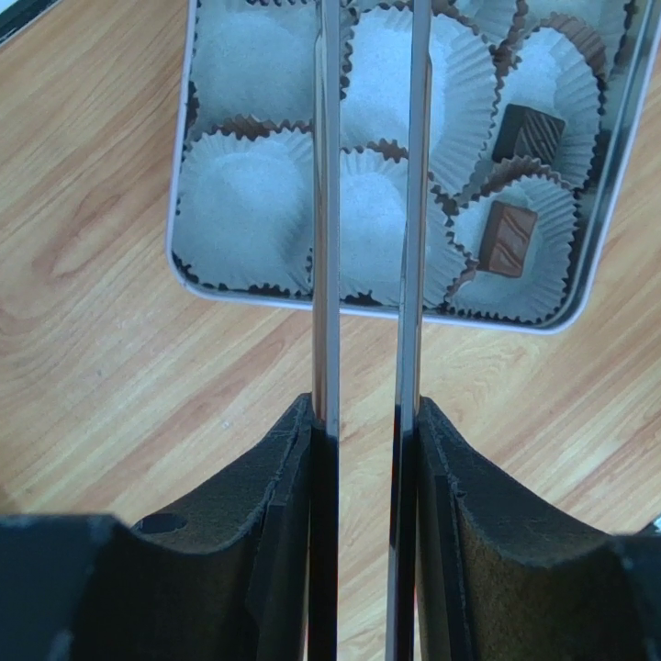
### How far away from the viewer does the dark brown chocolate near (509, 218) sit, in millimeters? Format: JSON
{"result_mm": 283}

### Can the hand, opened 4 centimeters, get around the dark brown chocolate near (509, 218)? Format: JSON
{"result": true}

